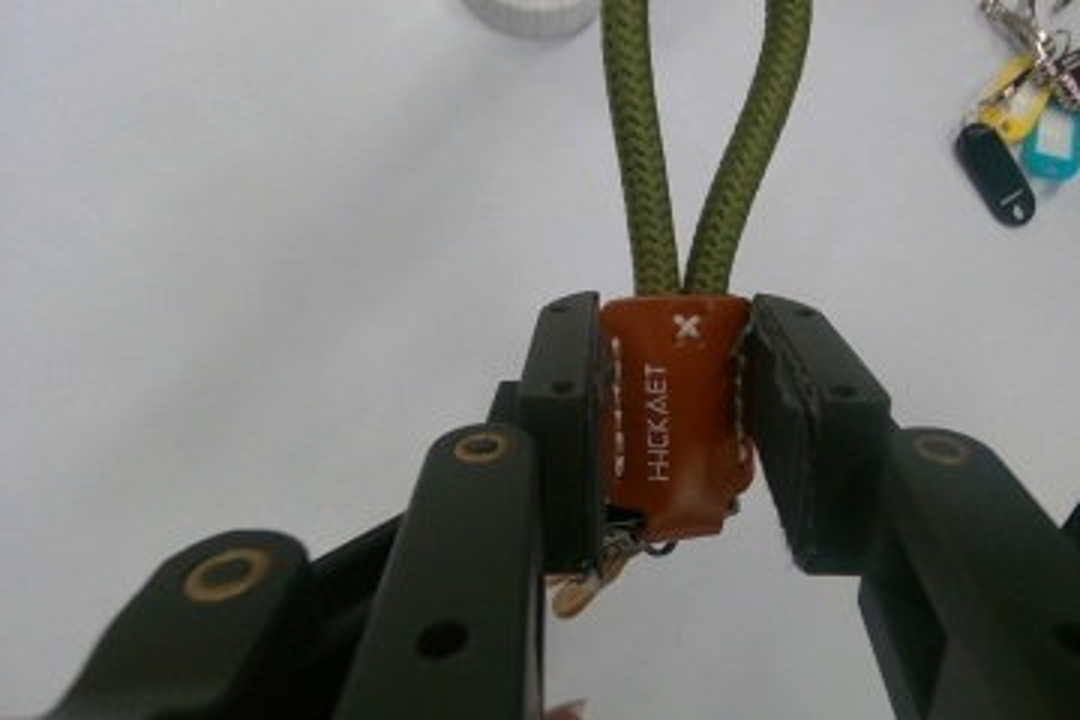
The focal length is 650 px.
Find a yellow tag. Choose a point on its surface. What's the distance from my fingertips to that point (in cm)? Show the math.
Where the fingertips would meet: at (664, 332), depth ≈ 10.8 cm
Yellow tag: at (1012, 106), depth ≈ 27.7 cm
Forward = object depth - fingertip depth = 27.7 - 10.8 = 16.9 cm
Right of the fingertips ≈ 15.6 cm
Down from the fingertips ≈ -10.4 cm
Distance = √(forward² + right² + down²) = √(16.9² + 15.6² + (-10.4)²) = 25.2 cm
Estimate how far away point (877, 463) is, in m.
0.08
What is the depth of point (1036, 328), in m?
0.27
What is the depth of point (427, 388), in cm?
21.6
